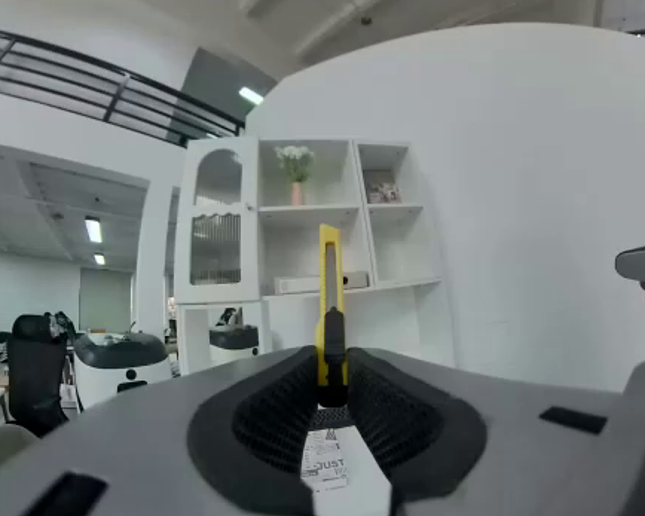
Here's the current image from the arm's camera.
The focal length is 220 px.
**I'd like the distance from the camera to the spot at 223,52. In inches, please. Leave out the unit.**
103.6

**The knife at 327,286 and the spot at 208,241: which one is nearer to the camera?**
knife at 327,286

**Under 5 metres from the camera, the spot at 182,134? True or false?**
True

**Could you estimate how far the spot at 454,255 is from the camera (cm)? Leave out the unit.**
99.8

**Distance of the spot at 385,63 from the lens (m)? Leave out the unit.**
1.312

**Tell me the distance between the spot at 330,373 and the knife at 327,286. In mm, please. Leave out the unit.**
46

